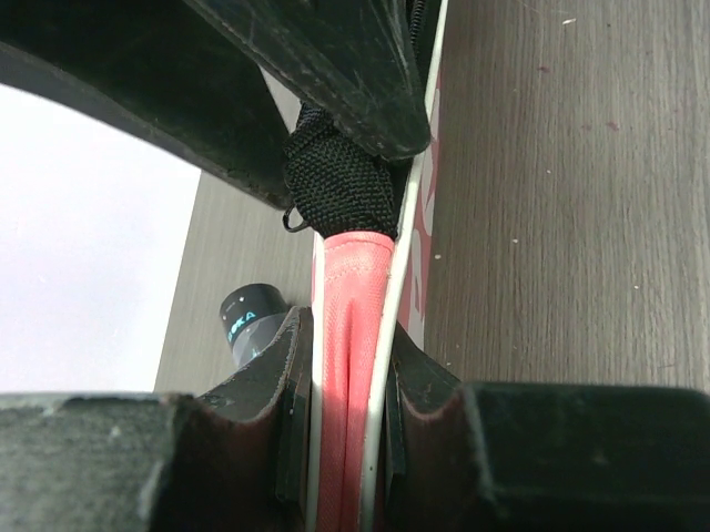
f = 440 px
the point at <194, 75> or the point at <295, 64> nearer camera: point at <295, 64>
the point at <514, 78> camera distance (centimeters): 32.0
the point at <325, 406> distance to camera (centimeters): 8.7
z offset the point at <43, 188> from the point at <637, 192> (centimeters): 37.2
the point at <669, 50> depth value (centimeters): 24.6
